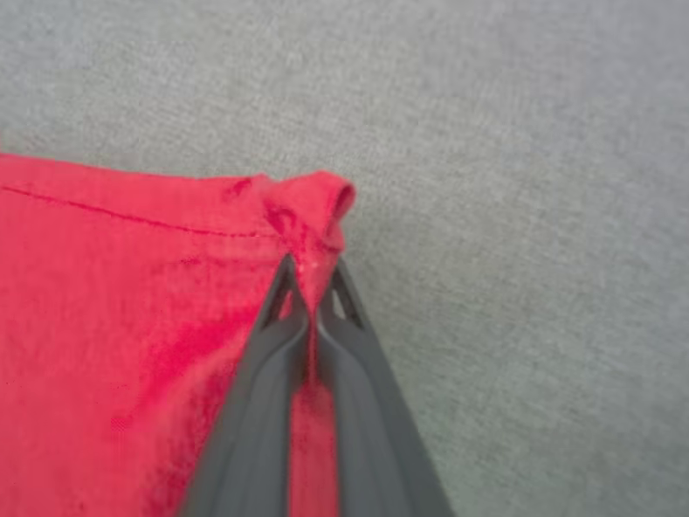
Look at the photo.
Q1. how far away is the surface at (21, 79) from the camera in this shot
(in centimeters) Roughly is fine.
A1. Somewhere near 17 cm.

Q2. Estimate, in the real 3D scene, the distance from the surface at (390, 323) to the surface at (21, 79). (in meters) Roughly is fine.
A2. Best guess: 0.19 m.

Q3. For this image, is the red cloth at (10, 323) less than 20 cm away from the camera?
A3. yes

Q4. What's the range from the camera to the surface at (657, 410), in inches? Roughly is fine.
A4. The camera is 6 in from the surface at (657, 410).

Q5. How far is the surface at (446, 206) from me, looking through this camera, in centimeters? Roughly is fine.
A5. It's about 16 cm away.

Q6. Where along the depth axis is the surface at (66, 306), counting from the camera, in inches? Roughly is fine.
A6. Depth: 6 in.

